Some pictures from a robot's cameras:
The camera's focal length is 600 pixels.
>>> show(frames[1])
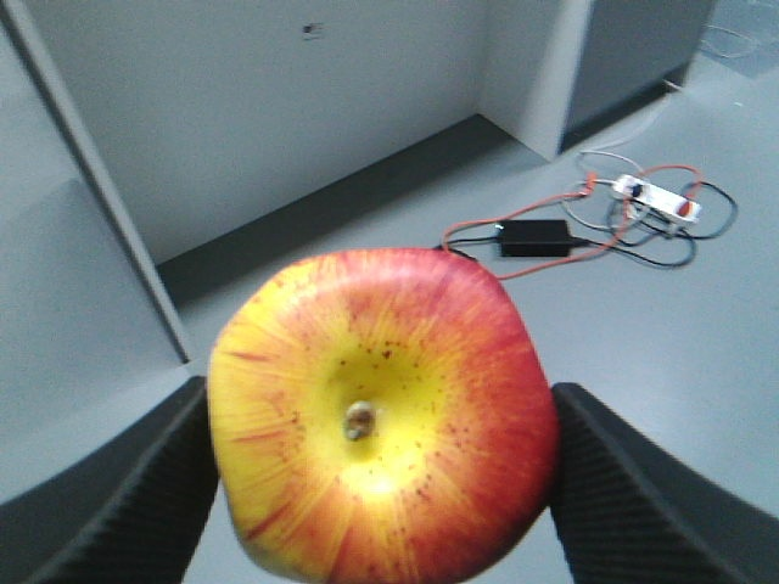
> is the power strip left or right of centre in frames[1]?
right
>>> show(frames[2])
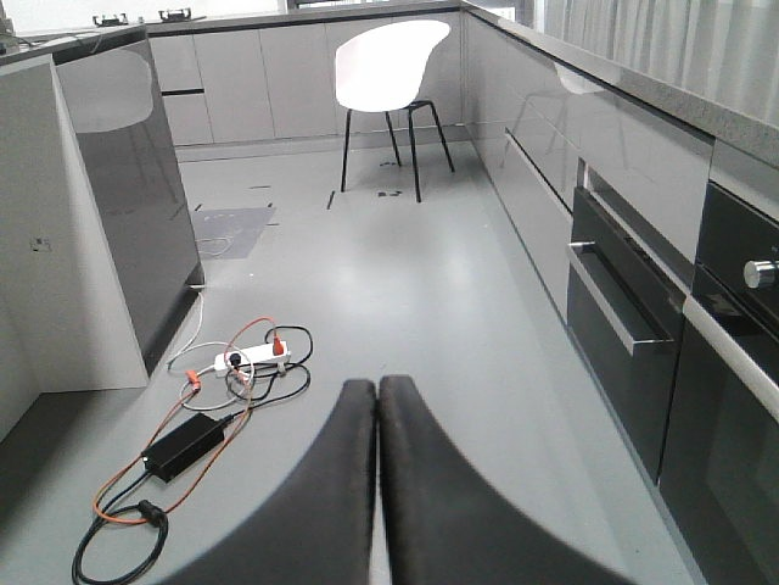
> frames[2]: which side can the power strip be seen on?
left
